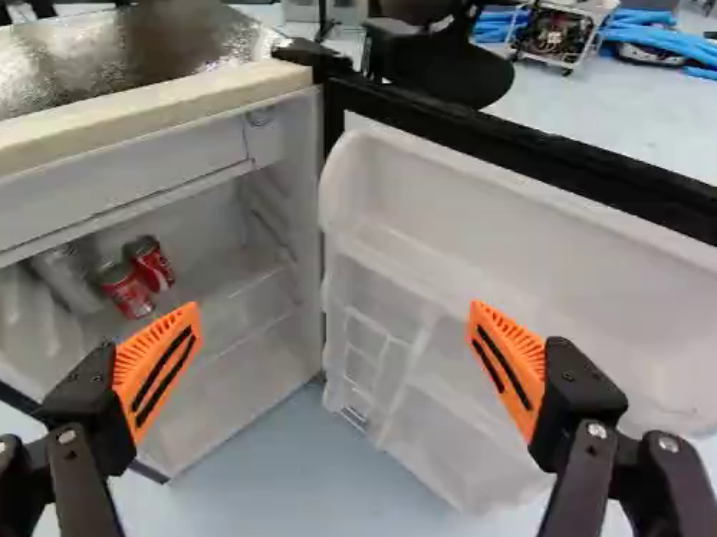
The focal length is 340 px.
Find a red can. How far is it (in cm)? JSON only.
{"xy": [142, 253], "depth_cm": 57.9}
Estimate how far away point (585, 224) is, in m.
0.283
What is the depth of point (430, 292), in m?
0.382
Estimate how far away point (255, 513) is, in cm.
71.7
